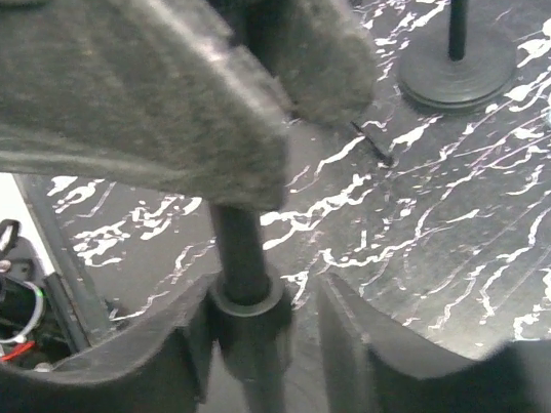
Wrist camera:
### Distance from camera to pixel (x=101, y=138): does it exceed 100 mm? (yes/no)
No

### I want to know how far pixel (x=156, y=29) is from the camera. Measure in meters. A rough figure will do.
0.05

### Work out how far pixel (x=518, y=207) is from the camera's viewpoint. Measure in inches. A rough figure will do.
15

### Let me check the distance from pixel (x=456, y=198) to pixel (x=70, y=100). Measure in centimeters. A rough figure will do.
39

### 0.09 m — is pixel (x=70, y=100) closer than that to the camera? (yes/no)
Yes

